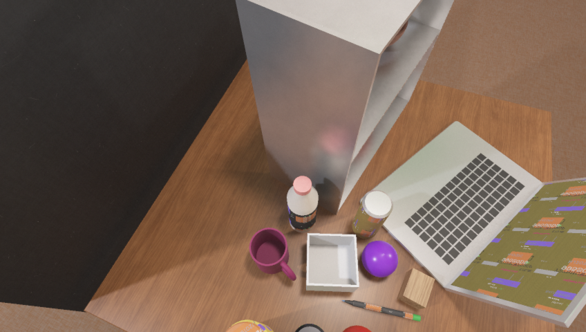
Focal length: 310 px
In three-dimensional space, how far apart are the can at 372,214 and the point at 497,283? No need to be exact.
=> Roughly 23 cm.
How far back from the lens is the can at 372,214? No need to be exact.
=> Roughly 52 cm.
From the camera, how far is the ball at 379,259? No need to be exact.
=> Roughly 55 cm.
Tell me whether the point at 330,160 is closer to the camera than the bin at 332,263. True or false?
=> True.
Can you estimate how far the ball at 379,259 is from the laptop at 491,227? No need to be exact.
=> Roughly 26 cm.
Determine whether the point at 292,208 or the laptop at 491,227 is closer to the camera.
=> The point at 292,208.
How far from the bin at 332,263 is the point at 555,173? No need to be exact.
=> Roughly 148 cm.
